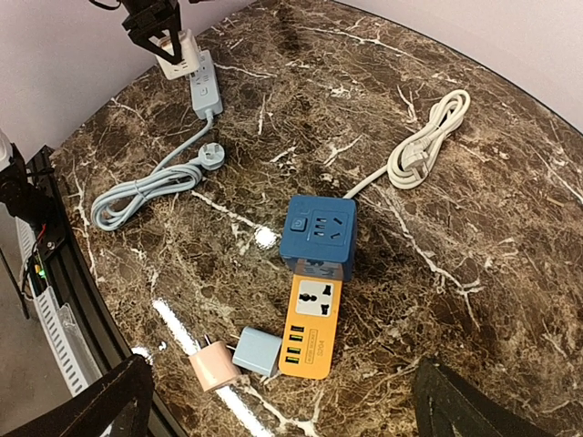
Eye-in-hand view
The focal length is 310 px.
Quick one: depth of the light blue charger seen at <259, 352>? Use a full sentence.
The distance between the lens and the light blue charger seen at <259, 352> is 29 centimeters.

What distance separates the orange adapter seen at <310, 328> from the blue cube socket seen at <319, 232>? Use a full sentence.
The straight-line distance between the orange adapter seen at <310, 328> and the blue cube socket seen at <319, 232> is 10 centimeters.

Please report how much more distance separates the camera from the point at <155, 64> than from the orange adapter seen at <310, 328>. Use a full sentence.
Taking the orange adapter seen at <310, 328> as the reference, the point at <155, 64> is farther away by 31 centimeters.

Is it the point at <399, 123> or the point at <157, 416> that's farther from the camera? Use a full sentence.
Between the point at <399, 123> and the point at <157, 416>, the more distant from the lens is the point at <399, 123>.

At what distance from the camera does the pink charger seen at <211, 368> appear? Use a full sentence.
The camera is separated from the pink charger seen at <211, 368> by 29 centimeters.

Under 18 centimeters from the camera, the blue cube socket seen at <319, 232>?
no

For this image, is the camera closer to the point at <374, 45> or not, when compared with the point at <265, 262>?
no

